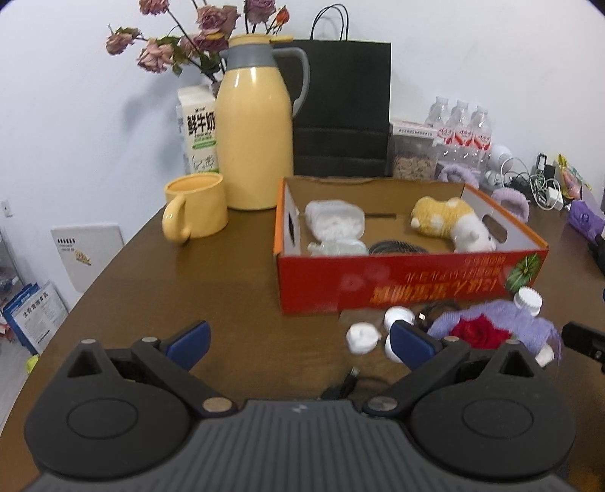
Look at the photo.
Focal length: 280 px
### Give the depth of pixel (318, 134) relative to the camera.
56.0 cm

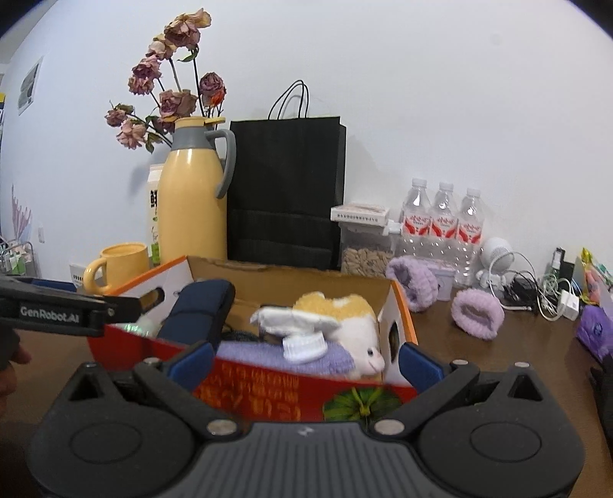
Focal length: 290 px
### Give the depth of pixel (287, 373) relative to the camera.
18.7 cm

